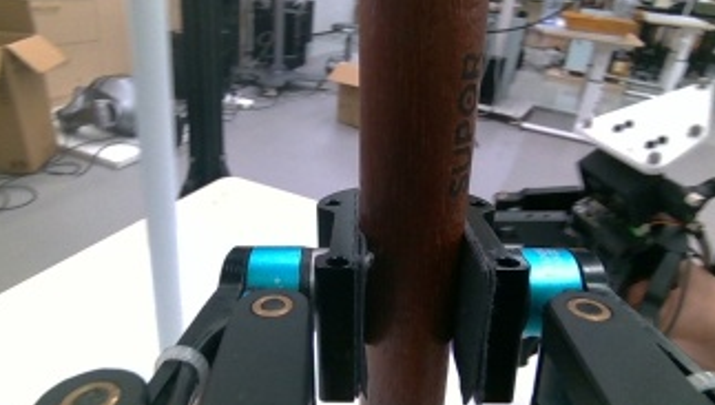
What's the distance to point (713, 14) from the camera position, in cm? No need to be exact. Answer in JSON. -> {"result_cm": 477}
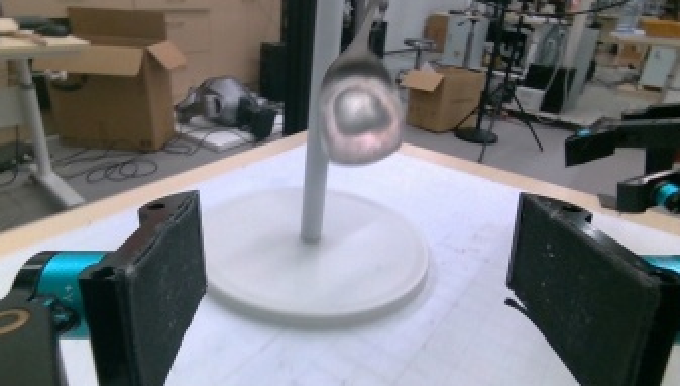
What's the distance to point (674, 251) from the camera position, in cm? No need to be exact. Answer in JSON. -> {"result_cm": 46}
